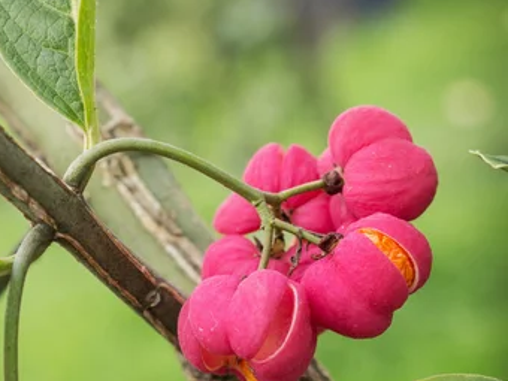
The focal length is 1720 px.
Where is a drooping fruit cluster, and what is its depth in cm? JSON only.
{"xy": [318, 268], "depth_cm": 15.4}
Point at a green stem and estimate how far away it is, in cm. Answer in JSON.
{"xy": [9, 353], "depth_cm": 13.8}
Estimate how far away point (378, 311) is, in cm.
15.3
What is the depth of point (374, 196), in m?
0.157
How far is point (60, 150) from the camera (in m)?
0.211
